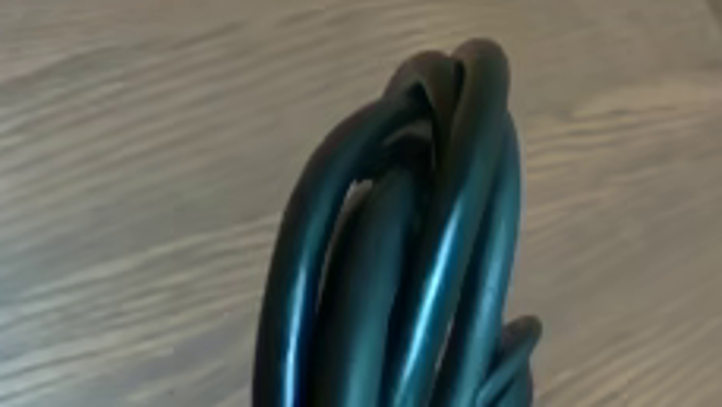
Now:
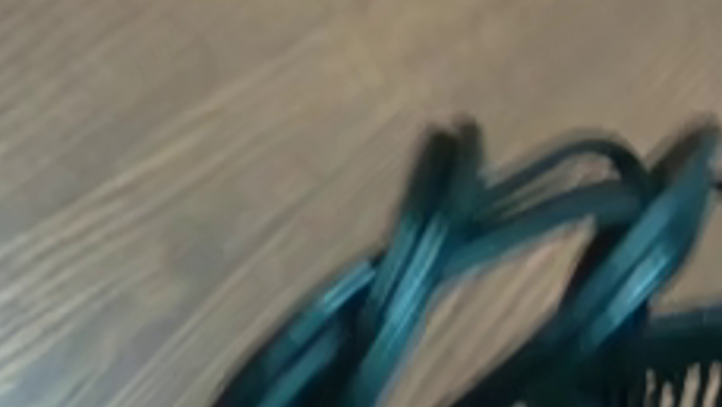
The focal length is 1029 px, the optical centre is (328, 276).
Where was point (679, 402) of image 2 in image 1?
moved
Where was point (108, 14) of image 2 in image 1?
[316, 79]
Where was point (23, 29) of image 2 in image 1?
[248, 70]
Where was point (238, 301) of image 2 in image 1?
hidden
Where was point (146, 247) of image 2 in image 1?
hidden
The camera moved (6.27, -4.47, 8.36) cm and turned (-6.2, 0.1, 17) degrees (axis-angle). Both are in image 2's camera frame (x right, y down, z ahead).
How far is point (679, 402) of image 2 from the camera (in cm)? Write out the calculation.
Match in image 1: it moved, so can't triangulate
Depth by eye: about 24.3 cm
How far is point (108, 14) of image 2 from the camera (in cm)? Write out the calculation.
Match in image 1: (316, 79)
Lens distortion: small
Without the rotation = (316, 79) rotated by (6.2, -0.1, -17) degrees = (239, -25)
Shift in x = 239 - 108 = 131 px
Pixels from centre = 239 - 328 = -89 px
Depth = (focal length * move right - pixels from centre * move ahead) / shift = (1029 * 6.27 - (-89) * 8.36) / 131 = (6451.83 - (-744.04)) / 131 = 7195.87 / 131 = 54.9 cm
